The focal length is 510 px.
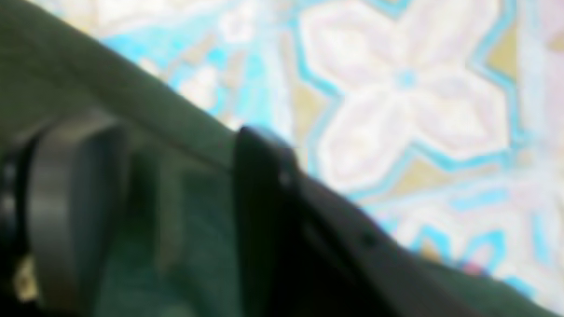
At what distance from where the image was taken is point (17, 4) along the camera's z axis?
171 mm

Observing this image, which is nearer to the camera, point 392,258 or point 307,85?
point 392,258

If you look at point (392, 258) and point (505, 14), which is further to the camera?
point (505, 14)

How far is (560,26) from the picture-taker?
20.4 centimetres

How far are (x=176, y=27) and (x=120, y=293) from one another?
10.1 cm

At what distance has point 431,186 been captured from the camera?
20.5 cm

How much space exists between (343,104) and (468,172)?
0.052 m

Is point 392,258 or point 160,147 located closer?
point 392,258

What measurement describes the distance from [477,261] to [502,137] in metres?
0.046

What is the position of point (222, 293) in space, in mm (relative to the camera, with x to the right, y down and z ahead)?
(-23, 51, 192)

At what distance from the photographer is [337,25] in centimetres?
19.3

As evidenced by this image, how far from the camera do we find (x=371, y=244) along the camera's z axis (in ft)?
0.277

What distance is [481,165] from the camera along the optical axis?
0.206 meters

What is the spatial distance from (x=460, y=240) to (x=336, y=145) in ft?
0.192

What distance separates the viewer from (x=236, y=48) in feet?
0.619

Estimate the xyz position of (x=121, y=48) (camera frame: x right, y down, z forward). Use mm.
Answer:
(-59, -40, 182)

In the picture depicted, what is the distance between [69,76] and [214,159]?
6.0cm

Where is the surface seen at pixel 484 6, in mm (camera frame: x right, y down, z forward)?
(66, -52, 199)

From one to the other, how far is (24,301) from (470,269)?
6.79 inches

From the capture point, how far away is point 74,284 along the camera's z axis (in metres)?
0.082

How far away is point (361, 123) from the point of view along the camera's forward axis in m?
0.199
